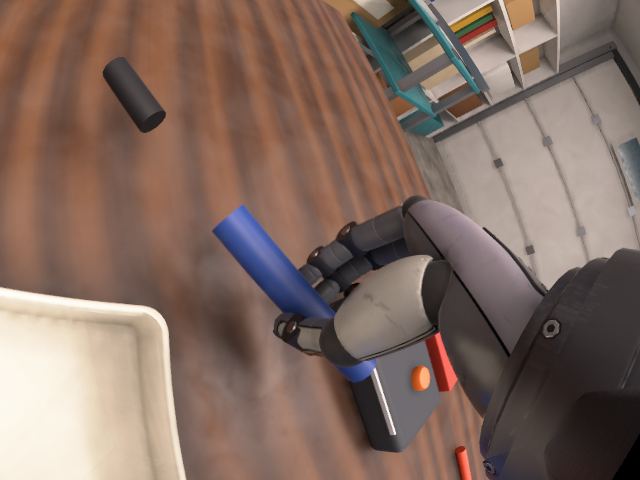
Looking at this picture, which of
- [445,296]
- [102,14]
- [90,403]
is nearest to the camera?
[445,296]

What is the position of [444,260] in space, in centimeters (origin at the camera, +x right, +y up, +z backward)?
(3.5, -0.6, -8.2)

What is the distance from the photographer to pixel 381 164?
39.7 centimetres

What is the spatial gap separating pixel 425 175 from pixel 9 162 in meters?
3.097

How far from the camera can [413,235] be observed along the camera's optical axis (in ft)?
0.323

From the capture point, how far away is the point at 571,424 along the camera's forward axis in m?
0.022

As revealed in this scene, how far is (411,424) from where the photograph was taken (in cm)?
21.4

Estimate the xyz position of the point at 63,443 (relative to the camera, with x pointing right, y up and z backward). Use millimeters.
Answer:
(-119, -94, -83)

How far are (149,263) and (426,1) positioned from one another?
2.246 m

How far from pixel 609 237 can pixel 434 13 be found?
9.966ft

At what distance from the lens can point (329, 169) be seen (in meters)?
0.305

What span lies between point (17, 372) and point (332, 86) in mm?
429

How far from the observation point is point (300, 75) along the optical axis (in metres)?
0.330

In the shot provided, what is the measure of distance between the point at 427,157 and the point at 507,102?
129.9 centimetres

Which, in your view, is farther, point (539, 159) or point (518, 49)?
point (539, 159)

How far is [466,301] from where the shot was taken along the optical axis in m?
0.065

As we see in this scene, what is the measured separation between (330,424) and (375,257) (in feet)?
0.463

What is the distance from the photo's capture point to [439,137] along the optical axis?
3.575 m

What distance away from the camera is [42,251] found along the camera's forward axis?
0.109m

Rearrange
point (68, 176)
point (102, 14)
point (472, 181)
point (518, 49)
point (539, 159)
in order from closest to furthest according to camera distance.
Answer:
1. point (68, 176)
2. point (102, 14)
3. point (518, 49)
4. point (539, 159)
5. point (472, 181)

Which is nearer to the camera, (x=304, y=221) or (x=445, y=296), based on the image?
(x=445, y=296)

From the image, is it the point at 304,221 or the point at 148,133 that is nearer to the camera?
the point at 148,133

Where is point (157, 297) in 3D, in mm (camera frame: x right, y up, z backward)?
(-90, -32, -150)
